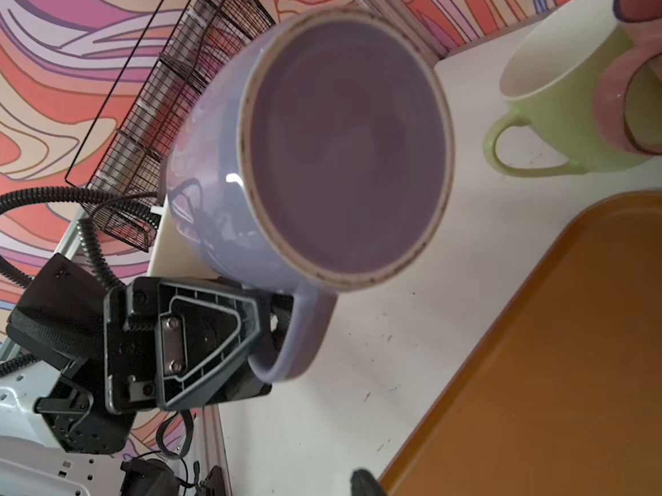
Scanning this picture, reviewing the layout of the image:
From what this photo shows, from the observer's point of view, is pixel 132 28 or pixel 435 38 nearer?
pixel 132 28

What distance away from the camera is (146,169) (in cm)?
60.7

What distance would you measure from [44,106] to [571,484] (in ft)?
2.492

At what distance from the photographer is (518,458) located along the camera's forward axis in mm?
270

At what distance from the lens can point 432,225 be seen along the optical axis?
0.413 ft

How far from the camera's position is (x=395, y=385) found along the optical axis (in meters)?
0.388

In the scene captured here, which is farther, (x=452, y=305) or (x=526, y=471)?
(x=452, y=305)

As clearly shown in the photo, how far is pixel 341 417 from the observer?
1.374ft

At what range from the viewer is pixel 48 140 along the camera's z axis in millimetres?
566

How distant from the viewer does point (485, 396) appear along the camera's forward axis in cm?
31.0

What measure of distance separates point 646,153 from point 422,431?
0.223m

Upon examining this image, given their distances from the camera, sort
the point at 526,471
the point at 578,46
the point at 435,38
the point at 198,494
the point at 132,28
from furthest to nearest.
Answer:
the point at 435,38, the point at 132,28, the point at 198,494, the point at 578,46, the point at 526,471

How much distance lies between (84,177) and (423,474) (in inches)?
25.02

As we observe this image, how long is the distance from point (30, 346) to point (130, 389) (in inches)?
4.28

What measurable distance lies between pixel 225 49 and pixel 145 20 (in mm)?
136

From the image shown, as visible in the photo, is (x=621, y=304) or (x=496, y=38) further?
(x=496, y=38)

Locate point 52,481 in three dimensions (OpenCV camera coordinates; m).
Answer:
(-0.297, 0.235, 0.347)

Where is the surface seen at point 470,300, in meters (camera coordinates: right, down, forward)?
(0.123, 0.047, 0.380)

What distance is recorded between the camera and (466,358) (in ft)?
1.140

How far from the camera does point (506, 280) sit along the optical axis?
36.3 centimetres

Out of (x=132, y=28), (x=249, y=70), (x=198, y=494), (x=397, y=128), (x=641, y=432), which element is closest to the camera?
(x=249, y=70)

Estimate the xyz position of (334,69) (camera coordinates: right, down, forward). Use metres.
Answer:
(0.000, -0.045, 0.109)

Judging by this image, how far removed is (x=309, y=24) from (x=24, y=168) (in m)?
0.682
